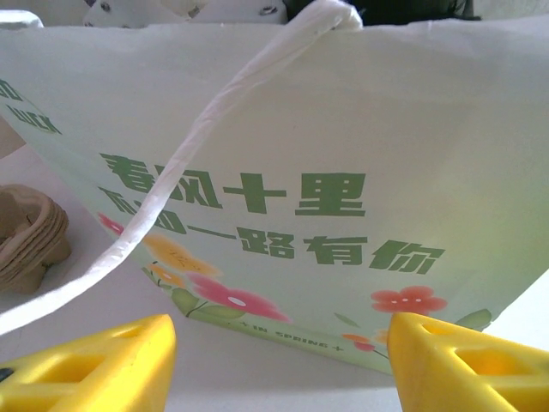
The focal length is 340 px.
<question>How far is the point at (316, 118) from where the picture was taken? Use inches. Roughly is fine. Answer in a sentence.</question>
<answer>The distance between the lens and the point at (316, 118) is 3 inches.</answer>
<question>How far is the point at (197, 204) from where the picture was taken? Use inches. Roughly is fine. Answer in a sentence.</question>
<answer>The distance between the lens and the point at (197, 204) is 5 inches.</answer>
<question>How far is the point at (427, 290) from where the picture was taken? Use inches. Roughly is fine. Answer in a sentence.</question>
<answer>The distance between the lens and the point at (427, 290) is 5 inches.</answer>
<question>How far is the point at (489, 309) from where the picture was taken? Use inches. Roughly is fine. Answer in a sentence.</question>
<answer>The distance between the lens and the point at (489, 309) is 5 inches.</answer>
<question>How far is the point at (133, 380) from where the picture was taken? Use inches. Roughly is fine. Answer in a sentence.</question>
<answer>The distance between the lens and the point at (133, 380) is 3 inches.</answer>
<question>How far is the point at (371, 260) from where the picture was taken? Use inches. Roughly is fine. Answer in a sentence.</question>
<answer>The distance between the lens and the point at (371, 260) is 4 inches.</answer>
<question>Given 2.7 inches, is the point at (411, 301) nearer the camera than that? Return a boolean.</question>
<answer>false</answer>
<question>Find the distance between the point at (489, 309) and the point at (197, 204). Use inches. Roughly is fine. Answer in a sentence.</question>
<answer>The distance from the point at (489, 309) to the point at (197, 204) is 4 inches.</answer>
